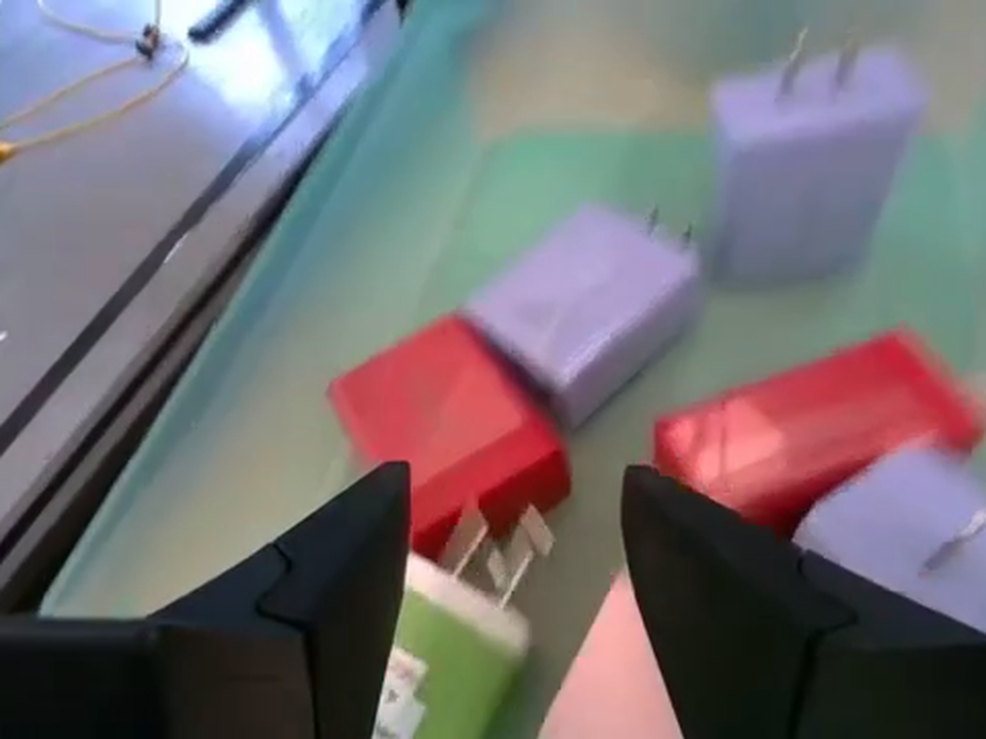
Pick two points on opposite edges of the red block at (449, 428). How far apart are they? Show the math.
Real size ≈ 5.9 cm
Edge pixels: (400, 343), (507, 530)
Apparent size = sqrt((507 - 400)^2 + (530 - 343)^2) = 215 px
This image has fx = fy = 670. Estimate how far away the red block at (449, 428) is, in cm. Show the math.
Depth = focal length * real size / apparent size = 670 * 5.9 / 215 = 18.4 cm
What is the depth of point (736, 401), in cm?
13.4
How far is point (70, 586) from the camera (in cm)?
19.6
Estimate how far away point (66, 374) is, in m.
1.507
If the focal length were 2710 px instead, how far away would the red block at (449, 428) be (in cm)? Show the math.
Depth = focal length * real size / apparent size = 2710 * 5.9 / 215 = 74.4 cm
